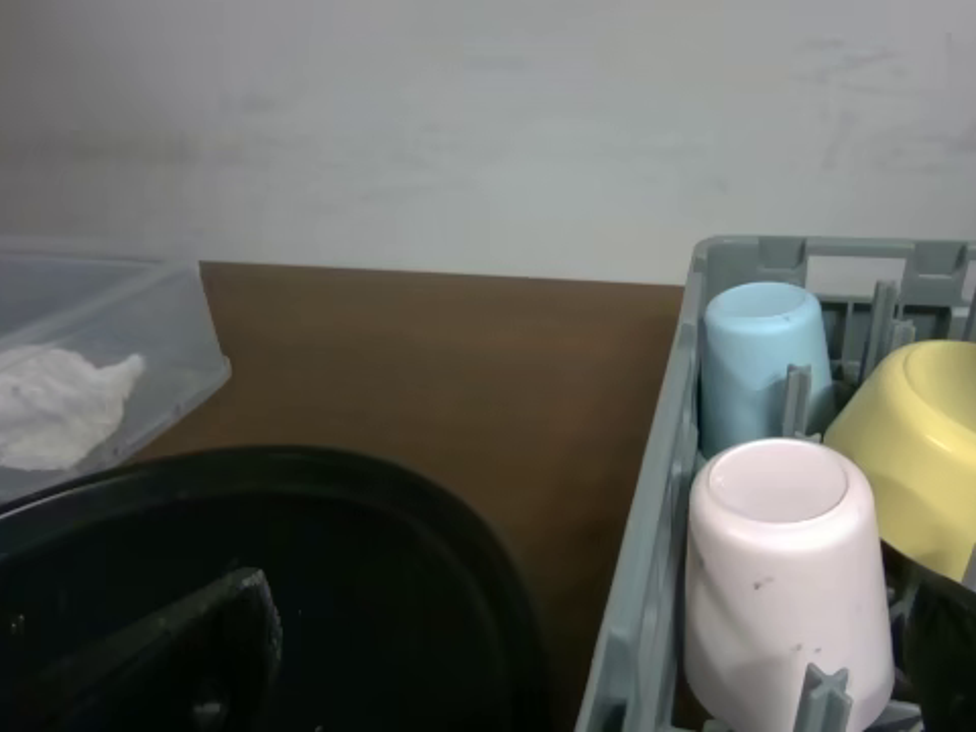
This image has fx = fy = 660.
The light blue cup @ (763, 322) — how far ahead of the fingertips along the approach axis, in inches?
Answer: 8.9 in.
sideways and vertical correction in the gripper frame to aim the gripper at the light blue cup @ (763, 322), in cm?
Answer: Right by 8.2 cm / down by 4.2 cm.
